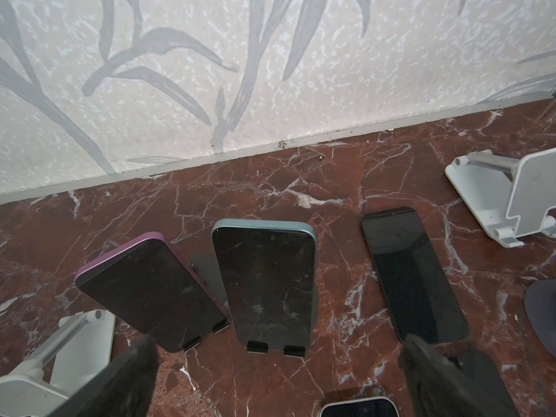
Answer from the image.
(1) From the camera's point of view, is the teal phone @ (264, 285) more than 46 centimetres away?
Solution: nope
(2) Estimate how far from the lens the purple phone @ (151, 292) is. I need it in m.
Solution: 0.21 metres
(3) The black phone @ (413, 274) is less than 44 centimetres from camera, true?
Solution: yep
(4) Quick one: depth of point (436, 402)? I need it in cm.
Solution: 8 centimetres
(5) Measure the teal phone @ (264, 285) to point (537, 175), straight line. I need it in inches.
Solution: 12 inches
